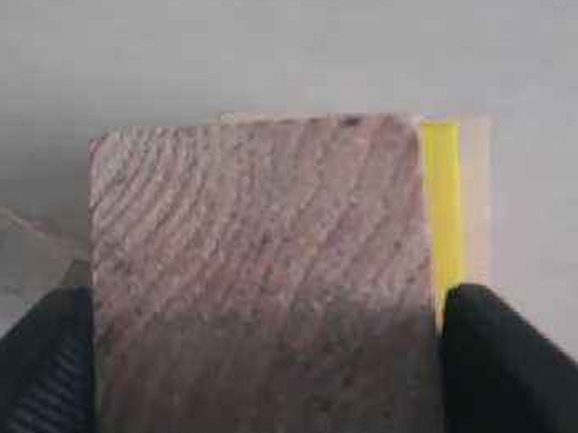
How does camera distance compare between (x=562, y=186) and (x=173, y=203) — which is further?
(x=562, y=186)

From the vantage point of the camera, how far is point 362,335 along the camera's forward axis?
0.110 meters

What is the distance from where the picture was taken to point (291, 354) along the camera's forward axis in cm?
9.7

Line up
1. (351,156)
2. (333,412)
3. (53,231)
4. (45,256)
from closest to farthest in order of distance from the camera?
(333,412)
(351,156)
(45,256)
(53,231)

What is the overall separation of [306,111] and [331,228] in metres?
0.217

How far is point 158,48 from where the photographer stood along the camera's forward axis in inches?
13.25

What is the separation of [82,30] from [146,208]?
0.832ft

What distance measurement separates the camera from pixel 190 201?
0.369ft

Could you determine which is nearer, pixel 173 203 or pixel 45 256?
pixel 173 203

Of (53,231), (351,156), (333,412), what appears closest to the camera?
(333,412)

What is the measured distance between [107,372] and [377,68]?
0.228m

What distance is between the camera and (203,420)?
0.276 ft

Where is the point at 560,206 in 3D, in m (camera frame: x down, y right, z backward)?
(-0.004, 0.098, -0.303)

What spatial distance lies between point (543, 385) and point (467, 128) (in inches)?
6.03

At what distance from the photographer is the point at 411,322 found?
0.360 feet

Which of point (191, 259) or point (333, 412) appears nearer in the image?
point (333, 412)

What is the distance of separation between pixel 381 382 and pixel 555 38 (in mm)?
232

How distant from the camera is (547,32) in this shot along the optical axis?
1.008 feet

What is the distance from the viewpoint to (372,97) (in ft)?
1.044

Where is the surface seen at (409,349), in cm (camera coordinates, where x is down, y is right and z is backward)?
(1.7, 1.6, -11.0)

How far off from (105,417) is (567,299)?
22.4cm

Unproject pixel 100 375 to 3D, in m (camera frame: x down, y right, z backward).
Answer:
(0.021, -0.026, -0.114)

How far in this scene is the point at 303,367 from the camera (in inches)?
3.71
